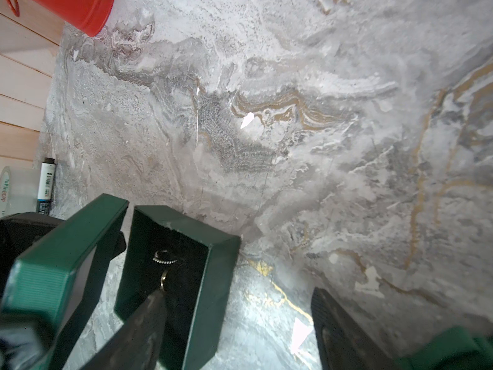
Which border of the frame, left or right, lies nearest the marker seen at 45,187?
Left.

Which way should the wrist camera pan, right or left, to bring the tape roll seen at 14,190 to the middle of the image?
Left.

